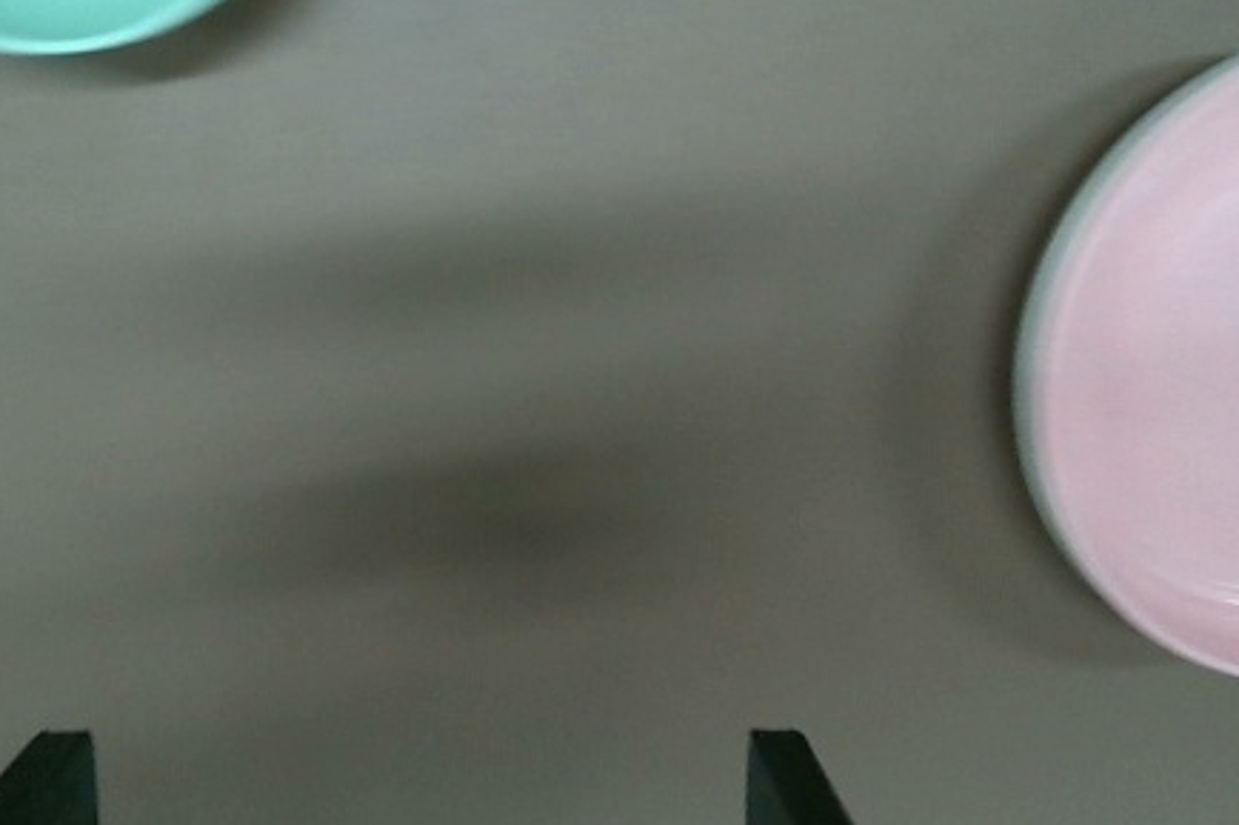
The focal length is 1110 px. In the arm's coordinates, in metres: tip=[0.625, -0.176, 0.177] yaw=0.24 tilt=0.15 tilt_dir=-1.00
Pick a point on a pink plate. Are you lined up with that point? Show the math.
Pink plate: at (1211, 318)
Where the gripper would land: (430, 404)
Gap right in the picture ~ 0.244 m
Gap up in the picture ~ 0.021 m
Picture right, in the arm's axes = (cos(yaw), sin(yaw)) = (cos(0.24), sin(0.24)) = (0.971, 0.238)
Picture up, in the arm's axes = (-sin(yaw), cos(yaw)) = (-0.238, 0.971)
Move = gap right * picture right + gap up * picture up = 0.244 * (0.971, 0.238) + 0.021 * (-0.238, 0.971) = (0.232, 0.078) m
Target = tip + move = (0.625, -0.176) + (0.232, 0.078) = (0.857, -0.098) m
Distance to move = sqrt(0.232**2 + 0.078**2) = 0.245 m
Lined up (within 0.02 m)? 0.245 >= 0.02, so no
